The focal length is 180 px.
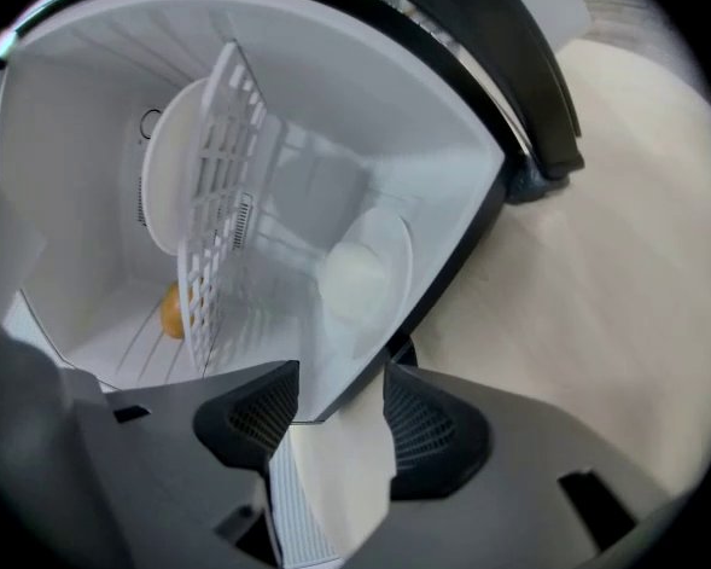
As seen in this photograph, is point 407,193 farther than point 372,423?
No

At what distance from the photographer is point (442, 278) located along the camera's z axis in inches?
5.27

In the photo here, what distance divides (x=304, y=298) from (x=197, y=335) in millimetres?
208

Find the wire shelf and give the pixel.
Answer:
[217, 210]

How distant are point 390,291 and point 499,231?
0.11 metres

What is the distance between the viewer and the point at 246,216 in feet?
0.81

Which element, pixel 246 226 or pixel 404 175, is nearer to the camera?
pixel 404 175

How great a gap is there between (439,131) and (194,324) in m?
0.28

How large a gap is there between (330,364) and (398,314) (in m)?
0.13

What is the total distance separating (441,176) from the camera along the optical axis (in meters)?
0.13

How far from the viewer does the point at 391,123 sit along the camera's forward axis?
4.54 inches

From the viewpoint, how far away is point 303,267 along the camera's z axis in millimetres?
320

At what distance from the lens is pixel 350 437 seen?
0.782 feet

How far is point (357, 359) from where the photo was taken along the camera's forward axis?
184 millimetres

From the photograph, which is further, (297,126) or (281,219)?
(281,219)

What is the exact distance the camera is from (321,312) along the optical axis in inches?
11.46

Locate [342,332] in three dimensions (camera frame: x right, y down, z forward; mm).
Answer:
(-16, 59, 219)

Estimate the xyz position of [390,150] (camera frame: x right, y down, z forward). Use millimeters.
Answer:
(40, -144, 170)
